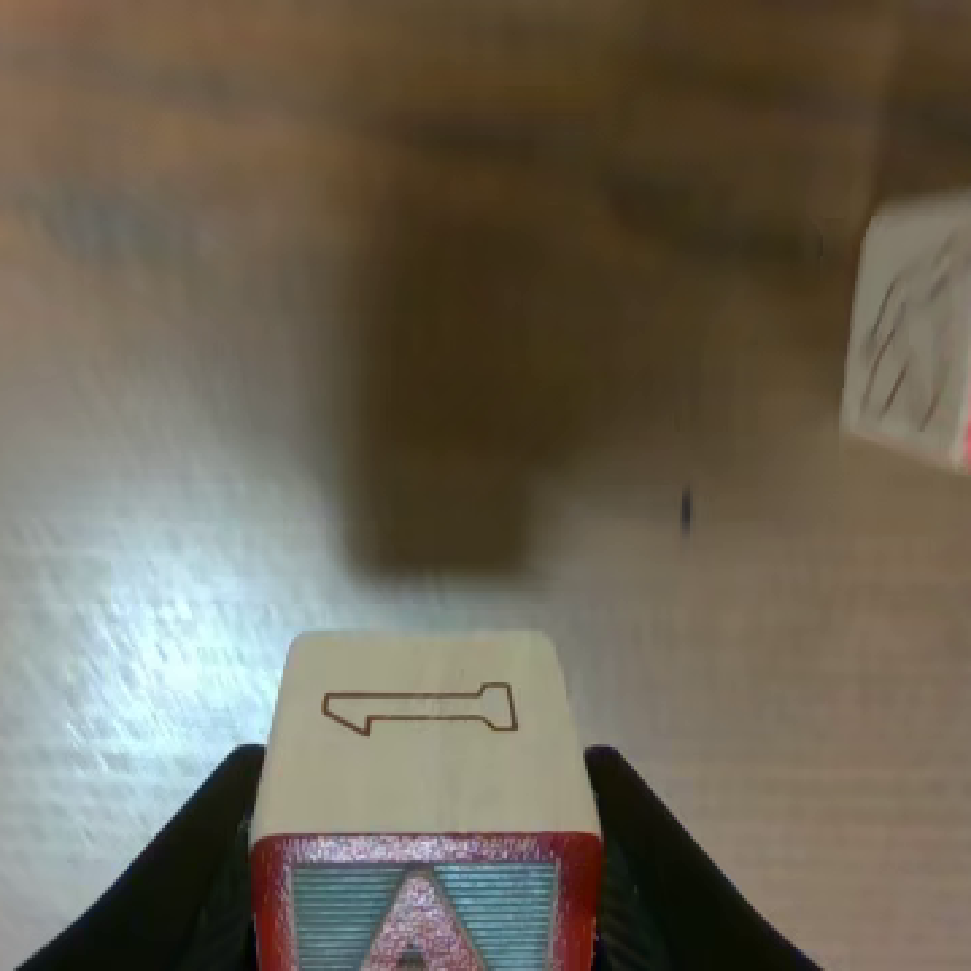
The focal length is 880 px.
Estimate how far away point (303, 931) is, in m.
0.076
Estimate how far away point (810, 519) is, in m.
0.132
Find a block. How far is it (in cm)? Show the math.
Pixel: (427, 845)
Edges: (257, 802), (592, 802)
Apparent size = 592 - 257 = 335 px
True size ≈ 3.0 cm
Depth = focal length · true size / apparent size = 880 · 3.0 / 335 = 7.9 cm
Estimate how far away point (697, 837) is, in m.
0.144
